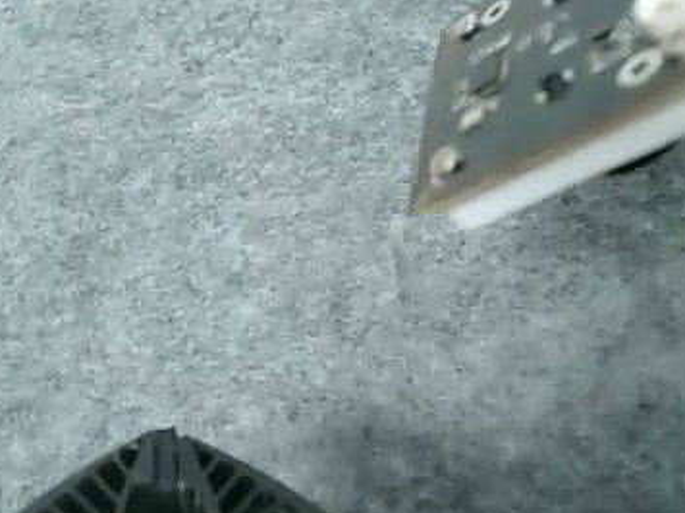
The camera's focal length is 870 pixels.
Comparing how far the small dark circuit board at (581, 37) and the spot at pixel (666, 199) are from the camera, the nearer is the small dark circuit board at (581, 37).
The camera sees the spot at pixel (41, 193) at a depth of 224 millimetres.
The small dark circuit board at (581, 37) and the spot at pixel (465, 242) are 69 millimetres apart.
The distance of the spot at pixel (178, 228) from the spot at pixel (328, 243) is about 38 millimetres.
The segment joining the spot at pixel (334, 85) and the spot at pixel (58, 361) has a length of 99 millimetres.
